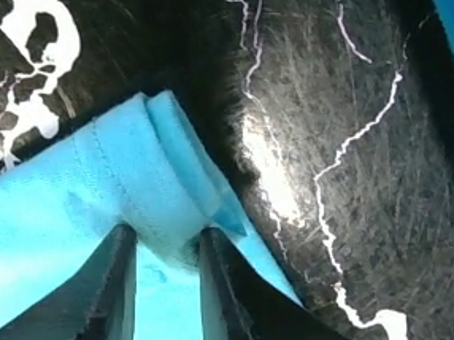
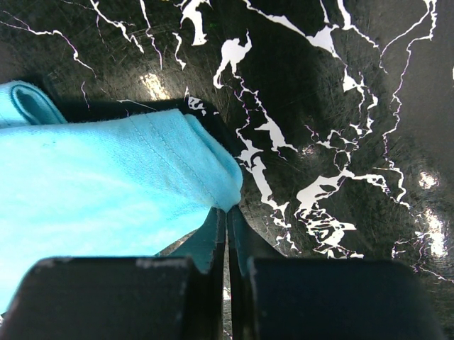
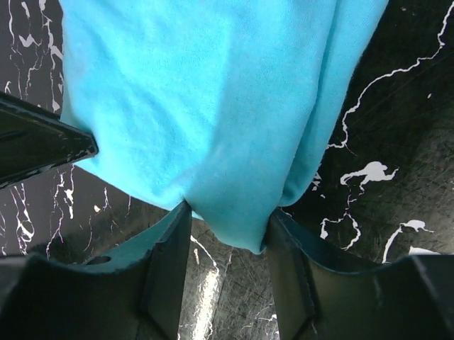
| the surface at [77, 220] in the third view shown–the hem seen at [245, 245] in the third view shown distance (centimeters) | 16.1 |
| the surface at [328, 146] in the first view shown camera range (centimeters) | 15.6 |
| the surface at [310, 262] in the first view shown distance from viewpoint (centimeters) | 16.9 |
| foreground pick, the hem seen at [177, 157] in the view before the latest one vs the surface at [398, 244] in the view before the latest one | hem seen at [177, 157] in the view before the latest one |
